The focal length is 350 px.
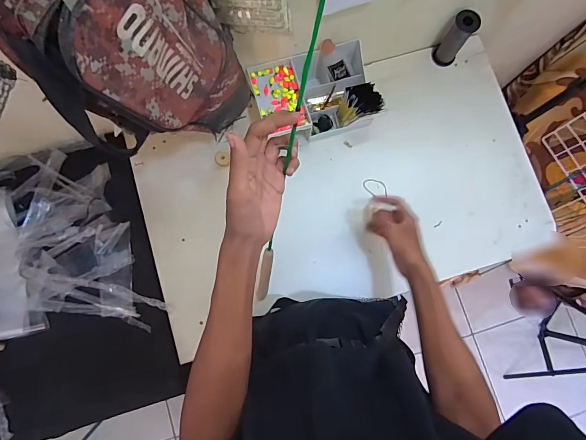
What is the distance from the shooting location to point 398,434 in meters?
0.275

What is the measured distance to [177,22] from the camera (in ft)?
1.179

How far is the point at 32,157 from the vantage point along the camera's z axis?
712mm

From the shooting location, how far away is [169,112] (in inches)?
17.09

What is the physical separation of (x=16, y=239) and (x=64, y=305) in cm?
16.1

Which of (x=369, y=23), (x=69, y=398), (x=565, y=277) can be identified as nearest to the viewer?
(x=369, y=23)

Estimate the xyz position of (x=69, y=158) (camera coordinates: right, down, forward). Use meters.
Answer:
(-0.451, -0.124, 0.722)

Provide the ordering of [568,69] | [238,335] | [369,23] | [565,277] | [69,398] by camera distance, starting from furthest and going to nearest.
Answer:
1. [565,277]
2. [568,69]
3. [69,398]
4. [369,23]
5. [238,335]

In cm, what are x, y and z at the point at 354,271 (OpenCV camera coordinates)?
(12.6, 10.7, 72.7)

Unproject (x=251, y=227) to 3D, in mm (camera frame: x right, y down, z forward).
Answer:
(-43, 7, 372)

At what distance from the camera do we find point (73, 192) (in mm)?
709

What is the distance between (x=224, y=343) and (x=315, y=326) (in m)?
0.170

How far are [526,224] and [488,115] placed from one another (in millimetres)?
247

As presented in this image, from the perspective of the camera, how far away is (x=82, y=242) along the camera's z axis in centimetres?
69.3

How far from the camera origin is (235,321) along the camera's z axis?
397 mm

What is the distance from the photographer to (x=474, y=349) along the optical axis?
4.451ft

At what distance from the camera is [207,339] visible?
0.388 m

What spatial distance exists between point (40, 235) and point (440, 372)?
0.733 meters

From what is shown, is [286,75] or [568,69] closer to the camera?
[286,75]

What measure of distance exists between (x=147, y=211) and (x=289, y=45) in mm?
428

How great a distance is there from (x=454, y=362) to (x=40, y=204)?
2.530 feet

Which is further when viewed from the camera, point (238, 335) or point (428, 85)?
point (428, 85)

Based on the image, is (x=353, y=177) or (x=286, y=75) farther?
(x=353, y=177)
